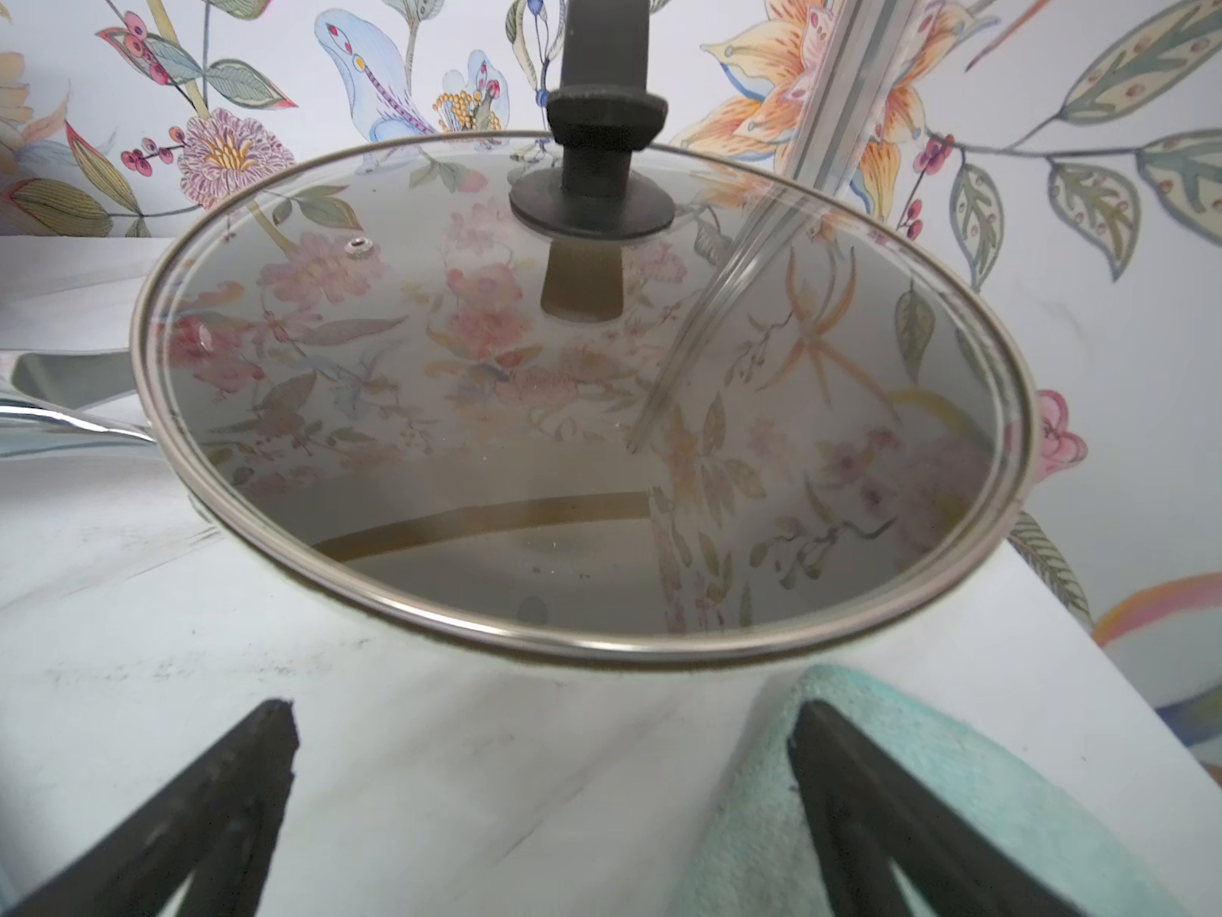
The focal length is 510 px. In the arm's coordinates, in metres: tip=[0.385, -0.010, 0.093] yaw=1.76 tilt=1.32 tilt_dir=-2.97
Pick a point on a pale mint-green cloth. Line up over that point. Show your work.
Pale mint-green cloth: pixel (754, 870)
Going straight down, the gripper lands at: (526, 849)
Gap right in the picture ≈ 0.064 m
Gap up in the picture ≈ -0.004 m
Picture right, in the arm's axes = (cos(yaw), sin(yaw)) = (cos(1.76), sin(1.76)) = (-0.188, 0.982)
Picture up, in the arm's axes = (-sin(yaw), cos(yaw)) = (-0.982, -0.188)
Move = gap right × picture right + gap up × picture up = 0.064 × (-0.188, 0.982) + (-0.004) × (-0.982, -0.188) = (-0.008, 0.064) m
Target = tip + move = (0.385, -0.010) + (-0.008, 0.064) = (0.377, 0.054) m
Distance to move = √((-0.008)² + 0.064²) = 0.064 m
Lined up before the move (within 0.02 m)? 0.064 ≥ 0.02, so no
